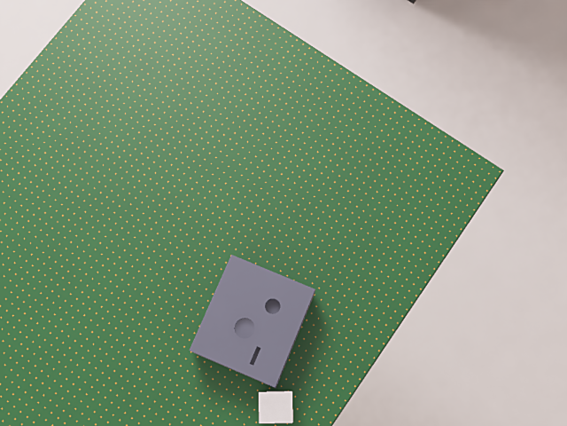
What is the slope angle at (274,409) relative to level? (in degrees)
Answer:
0
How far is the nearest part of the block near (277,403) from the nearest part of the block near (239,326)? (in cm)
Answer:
0.5
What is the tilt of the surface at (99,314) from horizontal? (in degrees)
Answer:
0
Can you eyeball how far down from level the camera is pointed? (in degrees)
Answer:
76
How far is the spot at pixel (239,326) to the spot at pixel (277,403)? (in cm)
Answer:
10.6
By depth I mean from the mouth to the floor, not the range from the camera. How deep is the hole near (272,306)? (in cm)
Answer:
0.9
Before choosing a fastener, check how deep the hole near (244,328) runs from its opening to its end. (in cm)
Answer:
0.4
